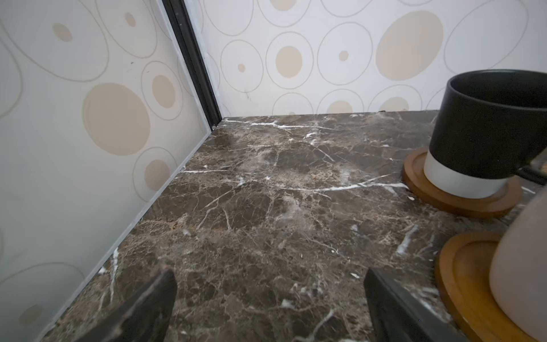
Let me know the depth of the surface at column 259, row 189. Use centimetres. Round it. Roughly 28 centimetres.
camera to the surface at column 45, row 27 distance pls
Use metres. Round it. Roughly 0.22 metres.
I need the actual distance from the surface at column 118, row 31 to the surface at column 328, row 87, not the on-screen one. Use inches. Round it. Roughly 15 inches.
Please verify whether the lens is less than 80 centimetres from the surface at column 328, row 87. Yes.
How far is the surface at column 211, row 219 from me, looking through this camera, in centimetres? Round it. Roughly 26 centimetres.
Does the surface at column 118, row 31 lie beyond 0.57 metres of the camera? No.
